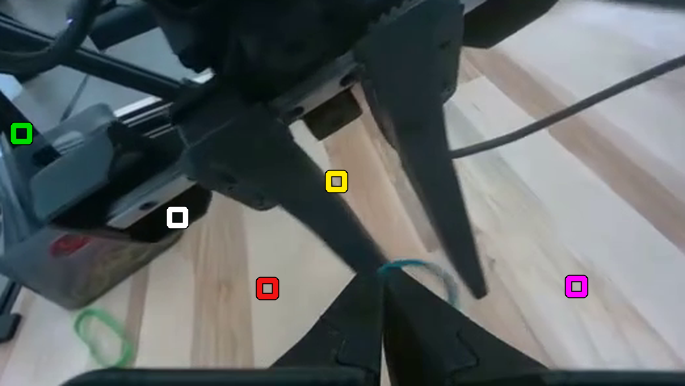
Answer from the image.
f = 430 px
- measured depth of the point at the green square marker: 466 millimetres
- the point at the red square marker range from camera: 312 millimetres
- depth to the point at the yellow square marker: 378 millimetres
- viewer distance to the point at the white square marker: 168 millimetres
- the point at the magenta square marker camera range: 245 millimetres
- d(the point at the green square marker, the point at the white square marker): 423 millimetres
